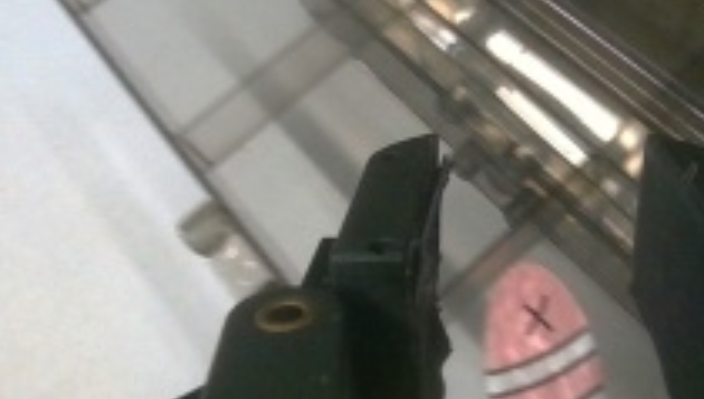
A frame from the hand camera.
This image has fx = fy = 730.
<question>I want to know how far the surface at [18, 35] is from the camera. Use millimeters. Tell me briefly.</question>
<answer>Around 327 mm.</answer>
<question>The surface at [239, 347] and the surface at [340, 155]: which of them is farther from the lens? Answer in a sentence.</question>
<answer>The surface at [340, 155] is farther.</answer>
<question>Is the surface at [269, 139] nearer the camera than the surface at [363, 290] is? Yes or no?</question>
<answer>No</answer>
<question>Can you tell how far the surface at [48, 129] is from the camera, in millimeters? Tell me briefly.</question>
<answer>About 301 mm from the camera.</answer>
<question>Estimate how far from the lens the surface at [390, 373] is. Use millimeters. Answer in a sentence.</question>
<answer>That's 79 mm.</answer>
